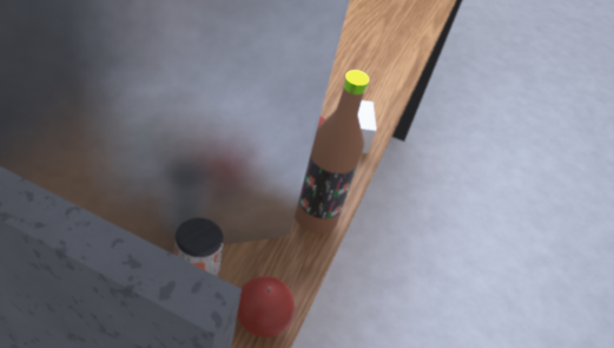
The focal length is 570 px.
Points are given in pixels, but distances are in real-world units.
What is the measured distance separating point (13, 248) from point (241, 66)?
1.543 feet

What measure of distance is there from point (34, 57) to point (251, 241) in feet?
1.566

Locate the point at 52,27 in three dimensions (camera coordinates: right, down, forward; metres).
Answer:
(-0.258, -0.148, 0.545)

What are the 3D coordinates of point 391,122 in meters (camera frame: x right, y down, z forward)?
(0.175, -0.108, 1.201)

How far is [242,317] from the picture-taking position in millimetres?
786

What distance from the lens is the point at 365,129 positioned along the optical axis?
1.077 metres

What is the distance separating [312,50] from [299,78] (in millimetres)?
43

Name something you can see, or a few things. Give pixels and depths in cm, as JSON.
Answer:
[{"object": "bottle", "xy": [332, 161], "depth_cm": 84.3}]

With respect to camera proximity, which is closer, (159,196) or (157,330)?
(157,330)

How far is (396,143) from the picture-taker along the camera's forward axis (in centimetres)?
246.5

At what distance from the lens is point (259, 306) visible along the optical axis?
77.5cm

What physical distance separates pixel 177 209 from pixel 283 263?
0.201m

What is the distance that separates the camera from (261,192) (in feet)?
2.775

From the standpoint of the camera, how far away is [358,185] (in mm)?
1060

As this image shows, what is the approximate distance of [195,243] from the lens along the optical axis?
30.01 inches

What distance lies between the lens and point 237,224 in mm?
888
